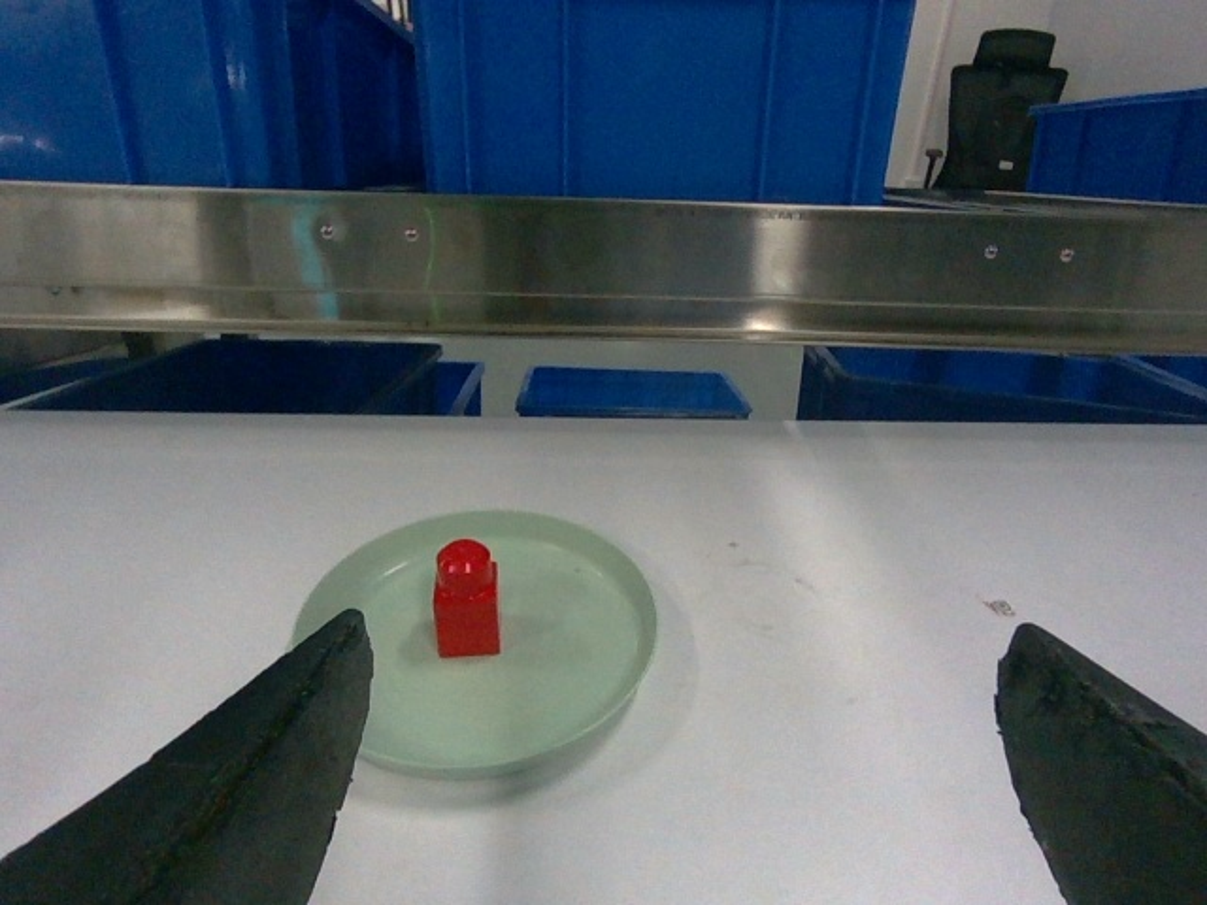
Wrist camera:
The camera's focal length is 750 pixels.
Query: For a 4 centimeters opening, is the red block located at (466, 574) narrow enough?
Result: yes
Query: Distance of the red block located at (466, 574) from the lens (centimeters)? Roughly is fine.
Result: 36 centimeters
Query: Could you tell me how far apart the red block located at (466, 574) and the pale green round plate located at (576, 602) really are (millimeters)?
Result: 79 millimeters
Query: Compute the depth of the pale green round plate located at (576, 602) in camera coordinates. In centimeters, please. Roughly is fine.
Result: 42 centimeters
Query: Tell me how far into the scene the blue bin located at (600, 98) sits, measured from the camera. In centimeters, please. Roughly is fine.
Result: 49 centimeters
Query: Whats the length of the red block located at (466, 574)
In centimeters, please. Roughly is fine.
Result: 6 centimeters
